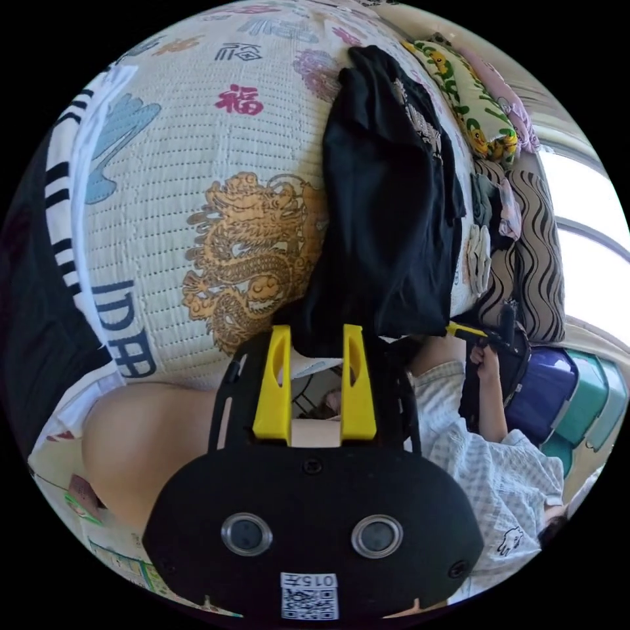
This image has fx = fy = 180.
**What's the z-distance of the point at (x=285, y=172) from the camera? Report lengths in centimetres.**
14.5 centimetres.

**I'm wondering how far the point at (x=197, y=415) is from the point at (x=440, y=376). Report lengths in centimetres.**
56.1 centimetres.

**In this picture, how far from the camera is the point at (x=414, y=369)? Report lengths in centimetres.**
53.5 centimetres.

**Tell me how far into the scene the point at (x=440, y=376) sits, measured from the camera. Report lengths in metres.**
0.447 metres.

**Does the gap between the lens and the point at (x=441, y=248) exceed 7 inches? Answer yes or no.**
Yes.

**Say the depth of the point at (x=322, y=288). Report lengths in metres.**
0.193 metres.

